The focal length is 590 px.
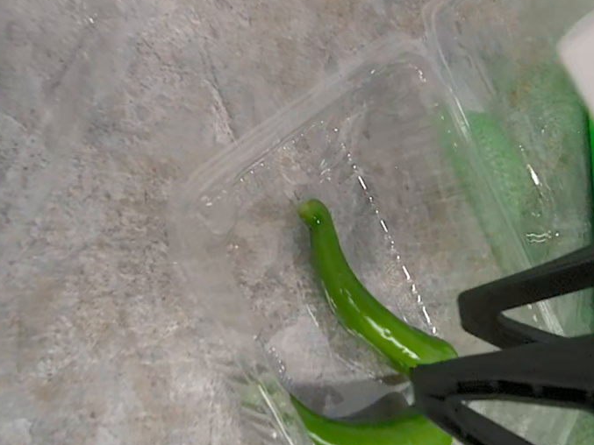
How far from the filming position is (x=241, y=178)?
0.234m

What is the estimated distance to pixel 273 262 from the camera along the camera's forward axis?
0.239 metres

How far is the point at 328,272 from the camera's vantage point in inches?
9.64

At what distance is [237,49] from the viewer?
0.239 m

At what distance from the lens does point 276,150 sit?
245 mm

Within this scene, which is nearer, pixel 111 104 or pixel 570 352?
pixel 570 352

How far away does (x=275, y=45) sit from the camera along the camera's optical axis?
251mm

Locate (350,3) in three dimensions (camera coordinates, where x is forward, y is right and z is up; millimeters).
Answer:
(282, 27, 103)

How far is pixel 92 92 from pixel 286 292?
0.103 metres

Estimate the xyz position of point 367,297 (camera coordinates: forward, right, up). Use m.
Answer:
(0.247, 0.029, -0.028)

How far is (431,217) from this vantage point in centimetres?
30.0

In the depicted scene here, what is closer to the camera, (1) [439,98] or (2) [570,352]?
(2) [570,352]

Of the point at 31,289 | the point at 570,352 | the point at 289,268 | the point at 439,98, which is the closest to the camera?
the point at 570,352

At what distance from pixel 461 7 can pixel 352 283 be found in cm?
18.6

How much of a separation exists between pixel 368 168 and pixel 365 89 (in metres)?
0.037

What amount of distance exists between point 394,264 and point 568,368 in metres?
0.126

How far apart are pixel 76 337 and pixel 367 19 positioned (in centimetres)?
19.1

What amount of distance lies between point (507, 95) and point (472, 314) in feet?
0.597

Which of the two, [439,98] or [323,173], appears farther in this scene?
[439,98]

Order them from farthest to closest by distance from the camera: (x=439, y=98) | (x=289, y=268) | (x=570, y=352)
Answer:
(x=439, y=98), (x=289, y=268), (x=570, y=352)

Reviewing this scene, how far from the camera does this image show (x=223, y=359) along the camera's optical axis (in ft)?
0.728

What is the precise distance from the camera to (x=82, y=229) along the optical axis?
196 mm

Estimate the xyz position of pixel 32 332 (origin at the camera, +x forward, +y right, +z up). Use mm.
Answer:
(185, -79, -30)
